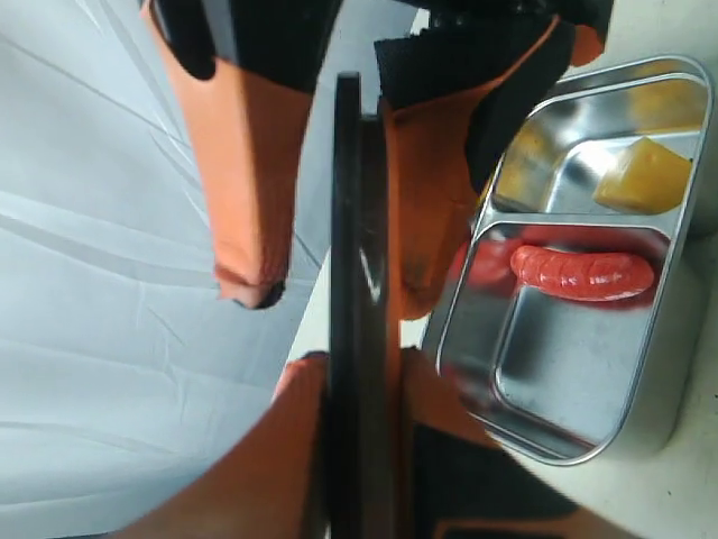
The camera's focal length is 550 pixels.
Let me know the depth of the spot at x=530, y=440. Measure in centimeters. 28.8 centimeters
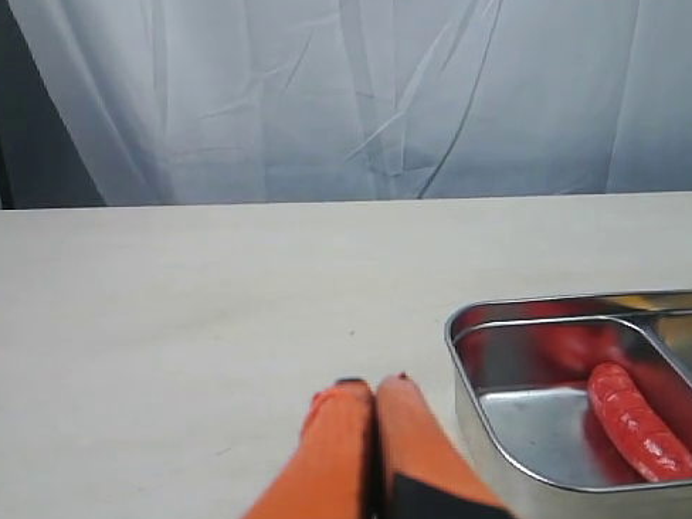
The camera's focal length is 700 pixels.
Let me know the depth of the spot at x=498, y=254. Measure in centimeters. 58.0 centimeters
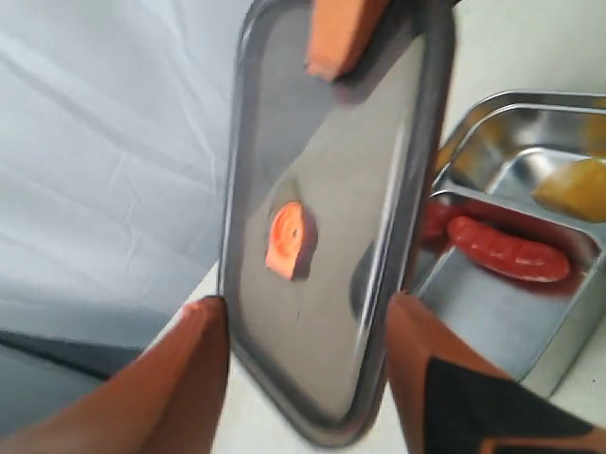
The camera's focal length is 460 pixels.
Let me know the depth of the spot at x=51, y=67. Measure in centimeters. 53.6 centimeters
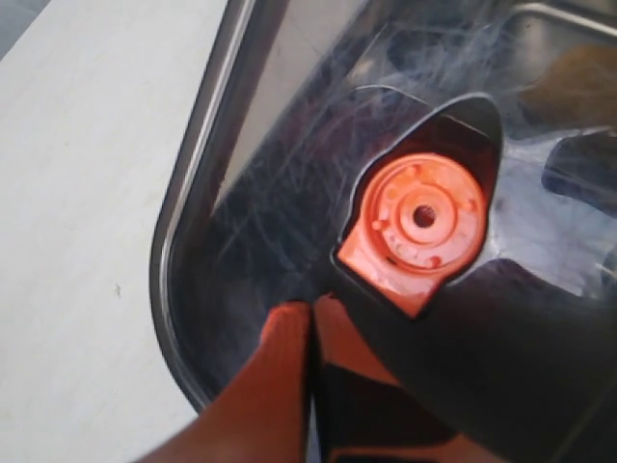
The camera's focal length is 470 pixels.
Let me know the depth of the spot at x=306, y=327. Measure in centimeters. 9.9 centimeters
